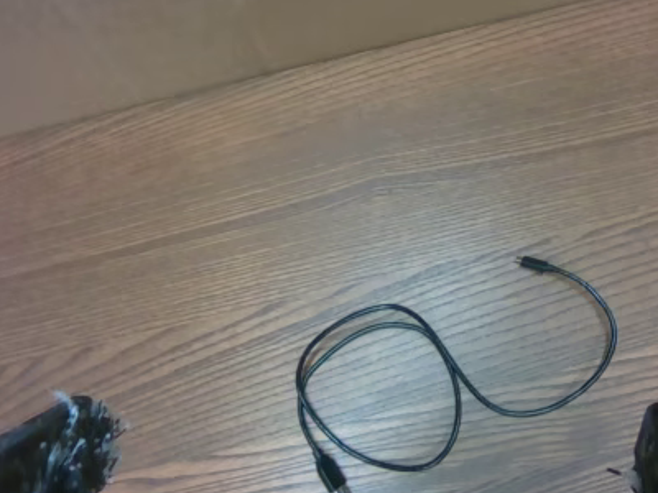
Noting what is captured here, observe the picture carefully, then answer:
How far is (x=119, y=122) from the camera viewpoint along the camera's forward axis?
0.607m

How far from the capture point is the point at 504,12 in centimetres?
55.7

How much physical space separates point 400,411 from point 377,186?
21.6cm

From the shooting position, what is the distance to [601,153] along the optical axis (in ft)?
1.653

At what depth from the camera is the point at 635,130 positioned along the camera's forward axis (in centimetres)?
50.4

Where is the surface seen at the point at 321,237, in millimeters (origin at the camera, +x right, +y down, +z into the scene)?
(-6, -9, 527)

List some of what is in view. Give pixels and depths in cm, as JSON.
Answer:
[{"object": "tan wall", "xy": [106, 22], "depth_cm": 49.5}]

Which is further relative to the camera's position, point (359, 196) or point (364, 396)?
point (359, 196)

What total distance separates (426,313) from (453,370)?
5.6 centimetres

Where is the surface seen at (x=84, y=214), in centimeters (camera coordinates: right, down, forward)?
(-25.2, -3.4, 57.9)

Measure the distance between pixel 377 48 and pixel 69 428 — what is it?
1.842 feet

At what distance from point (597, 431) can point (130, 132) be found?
550 mm

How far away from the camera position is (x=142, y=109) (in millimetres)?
608

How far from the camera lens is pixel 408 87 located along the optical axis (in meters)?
0.561

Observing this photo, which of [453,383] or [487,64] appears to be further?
[487,64]

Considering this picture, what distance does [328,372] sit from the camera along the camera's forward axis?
0.488m

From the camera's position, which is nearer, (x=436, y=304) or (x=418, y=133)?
(x=436, y=304)

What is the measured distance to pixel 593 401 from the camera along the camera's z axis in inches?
17.37
